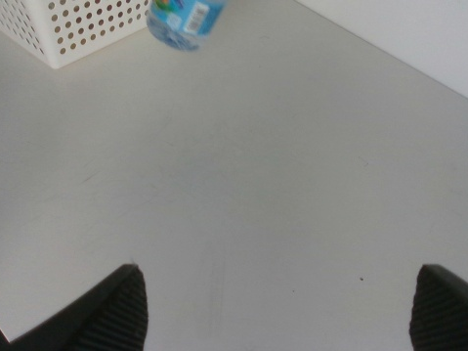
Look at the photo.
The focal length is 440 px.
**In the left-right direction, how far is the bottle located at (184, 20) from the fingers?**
Left: 7.7 cm

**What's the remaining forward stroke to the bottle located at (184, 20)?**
Approx. 33.1 cm

